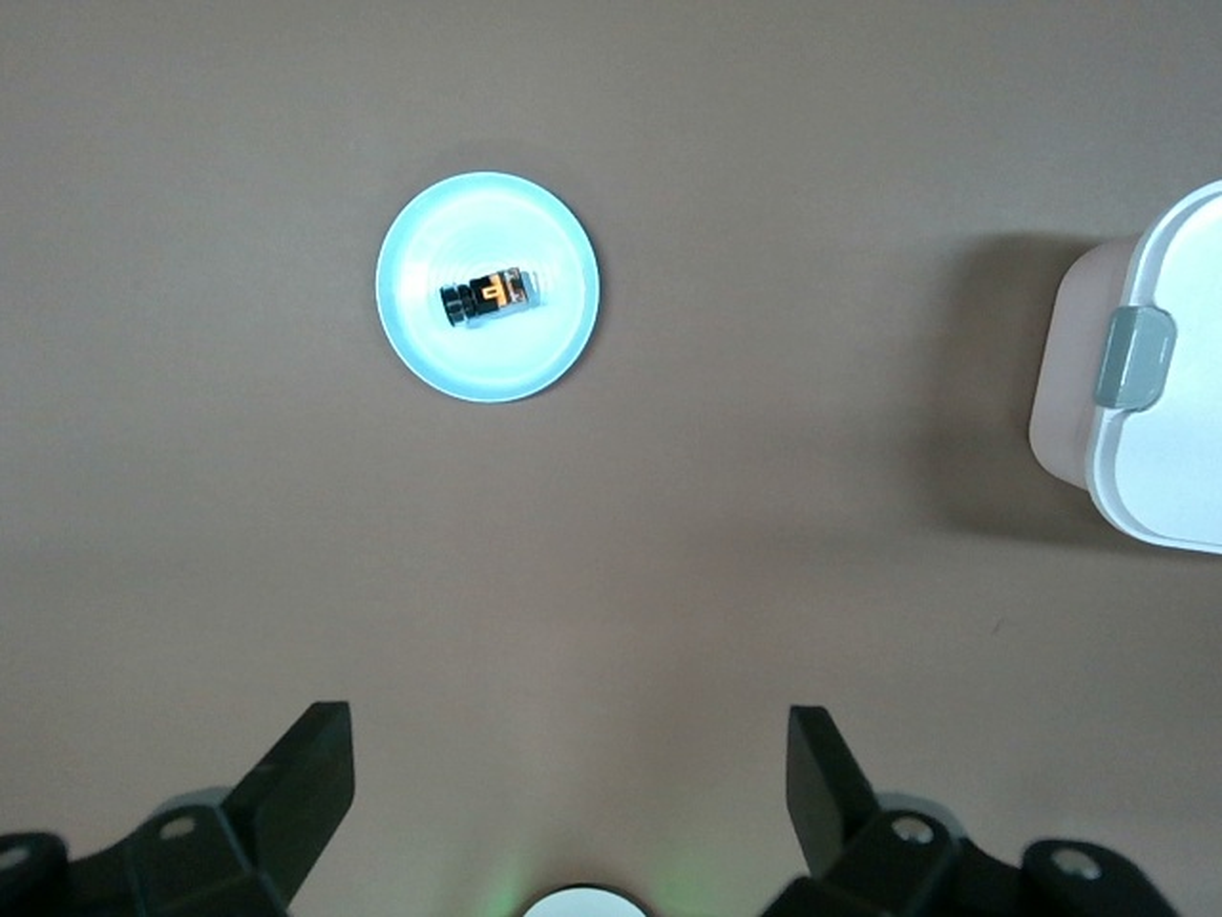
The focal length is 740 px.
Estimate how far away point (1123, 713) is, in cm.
67.2
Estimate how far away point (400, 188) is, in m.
0.61
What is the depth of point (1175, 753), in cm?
67.7
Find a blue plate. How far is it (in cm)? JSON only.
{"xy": [478, 224], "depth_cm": 61.0}
